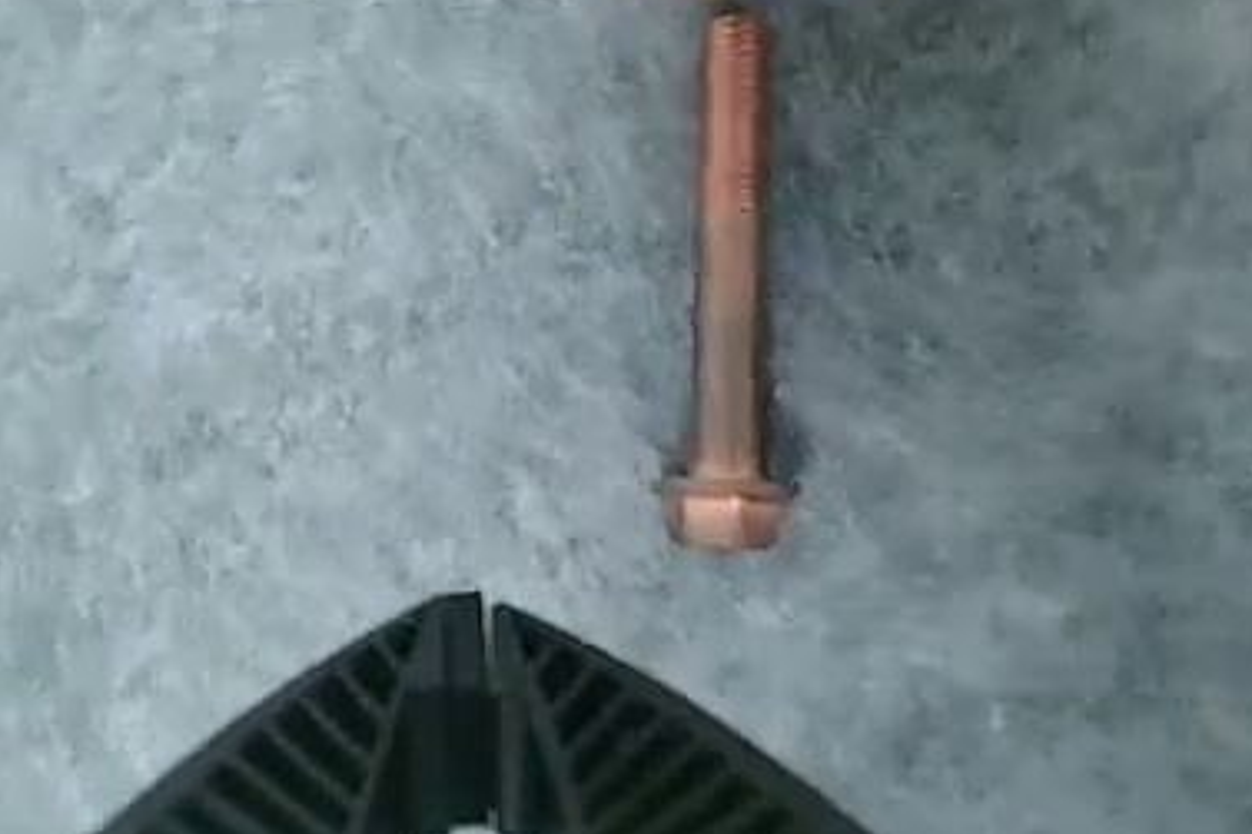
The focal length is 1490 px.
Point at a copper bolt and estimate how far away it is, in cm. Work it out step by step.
Location: (725, 503)
Endpoints: (727, 14), (727, 549)
Span in the image = 549 − 14 = 535 px
True span ≈ 7.6 cm
Depth = focal length × true span ÷ span in the image = 1490 × 7.6 ÷ 535 = 21.2 cm
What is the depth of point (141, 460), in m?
0.227
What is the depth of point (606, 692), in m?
0.113
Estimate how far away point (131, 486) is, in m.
0.227
